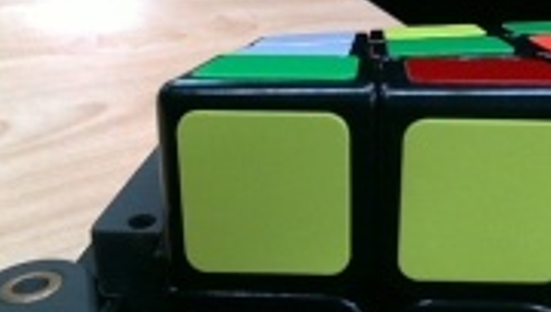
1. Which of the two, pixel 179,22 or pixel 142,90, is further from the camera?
Pixel 179,22 is deeper.
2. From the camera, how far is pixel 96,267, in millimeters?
The depth is 82 millimetres.
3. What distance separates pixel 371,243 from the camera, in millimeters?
That's 66 millimetres.
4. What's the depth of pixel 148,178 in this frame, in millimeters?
Looks like 94 millimetres.
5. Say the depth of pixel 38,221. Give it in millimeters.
Pixel 38,221 sits about 272 millimetres away.
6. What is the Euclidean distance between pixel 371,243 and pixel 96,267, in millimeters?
Close to 35 millimetres.
